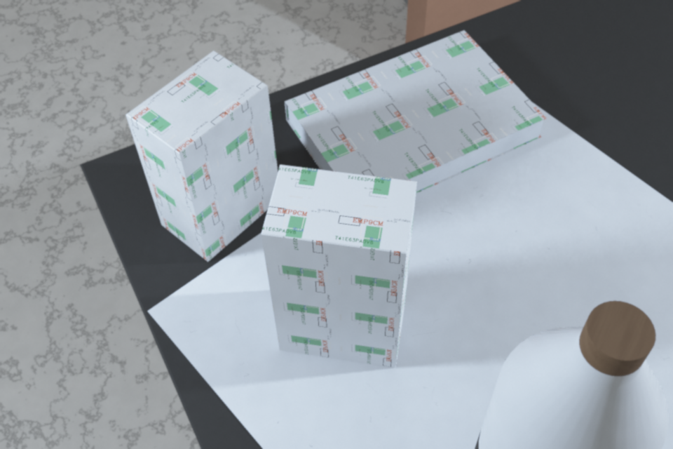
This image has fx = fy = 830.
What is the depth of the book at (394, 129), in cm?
85.7
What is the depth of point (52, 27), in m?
2.369
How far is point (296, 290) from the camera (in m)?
0.620
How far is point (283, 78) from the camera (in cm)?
223.1
